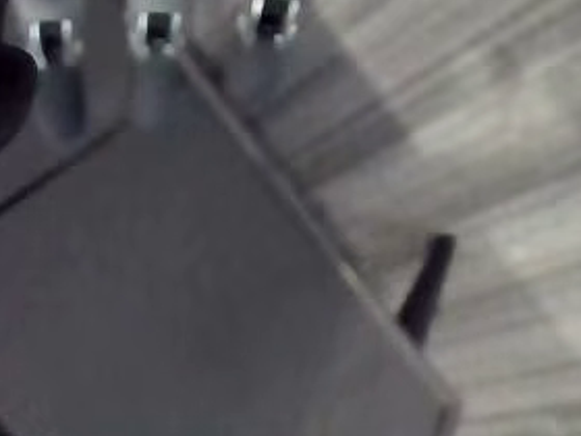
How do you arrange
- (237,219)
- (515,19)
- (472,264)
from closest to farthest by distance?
(237,219) < (515,19) < (472,264)

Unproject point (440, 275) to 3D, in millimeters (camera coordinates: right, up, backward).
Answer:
(163, -62, -776)

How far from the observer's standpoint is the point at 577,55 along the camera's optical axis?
626 mm

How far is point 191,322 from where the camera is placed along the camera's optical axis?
449mm

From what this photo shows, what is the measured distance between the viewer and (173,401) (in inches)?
16.29

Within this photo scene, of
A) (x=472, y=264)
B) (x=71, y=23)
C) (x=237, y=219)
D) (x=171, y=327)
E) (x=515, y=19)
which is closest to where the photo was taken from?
(x=71, y=23)

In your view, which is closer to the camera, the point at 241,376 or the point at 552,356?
the point at 241,376

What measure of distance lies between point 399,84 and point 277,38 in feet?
1.766

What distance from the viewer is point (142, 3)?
0.512 ft

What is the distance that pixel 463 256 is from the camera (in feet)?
2.584

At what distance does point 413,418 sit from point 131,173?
0.323m

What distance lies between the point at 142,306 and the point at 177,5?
29.7 cm

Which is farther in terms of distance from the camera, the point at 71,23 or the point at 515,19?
the point at 515,19

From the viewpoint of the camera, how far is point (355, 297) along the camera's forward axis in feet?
1.956

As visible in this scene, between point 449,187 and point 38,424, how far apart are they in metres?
0.527

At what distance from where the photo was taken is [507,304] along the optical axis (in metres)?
0.804

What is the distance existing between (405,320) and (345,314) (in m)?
0.164

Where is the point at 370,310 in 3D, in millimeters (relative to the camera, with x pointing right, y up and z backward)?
(67, -81, -603)

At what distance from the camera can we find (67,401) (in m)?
0.361

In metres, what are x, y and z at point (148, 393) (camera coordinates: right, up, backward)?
(-0.091, -0.113, -0.402)

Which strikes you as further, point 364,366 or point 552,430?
point 552,430

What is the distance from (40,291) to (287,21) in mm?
275

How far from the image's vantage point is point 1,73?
0.062 meters
